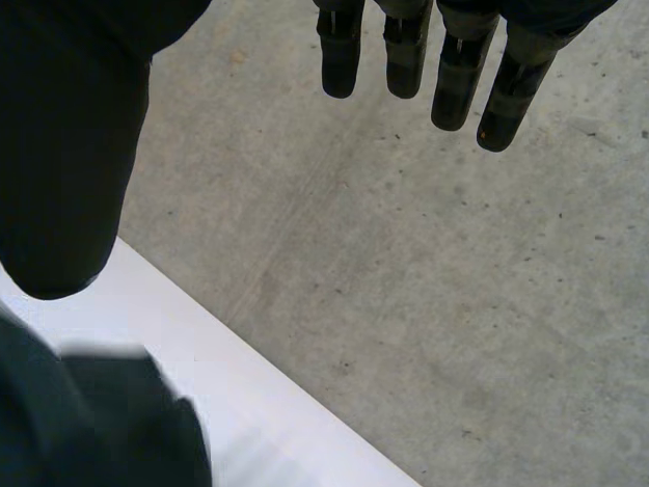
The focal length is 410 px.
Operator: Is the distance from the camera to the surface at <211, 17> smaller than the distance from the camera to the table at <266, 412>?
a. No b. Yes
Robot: a
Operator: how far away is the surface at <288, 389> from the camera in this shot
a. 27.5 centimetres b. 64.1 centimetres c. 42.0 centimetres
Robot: b
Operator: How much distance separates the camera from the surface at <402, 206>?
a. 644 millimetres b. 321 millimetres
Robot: a
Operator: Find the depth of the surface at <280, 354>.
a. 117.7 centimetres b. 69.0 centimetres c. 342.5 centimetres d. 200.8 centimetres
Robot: b
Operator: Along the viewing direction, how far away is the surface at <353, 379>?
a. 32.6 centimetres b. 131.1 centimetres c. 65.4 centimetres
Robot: c
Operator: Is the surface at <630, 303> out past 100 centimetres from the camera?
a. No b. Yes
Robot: a
